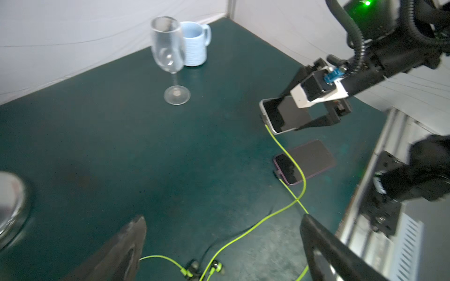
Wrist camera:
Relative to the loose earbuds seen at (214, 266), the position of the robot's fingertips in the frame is higher.
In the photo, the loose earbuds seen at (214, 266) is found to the left of the gripper.
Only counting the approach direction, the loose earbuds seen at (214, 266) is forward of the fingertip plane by 8.1 cm.
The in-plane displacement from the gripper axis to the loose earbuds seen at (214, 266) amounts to 1.3 cm left and 21.5 cm down.
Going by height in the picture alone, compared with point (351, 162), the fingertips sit lower.
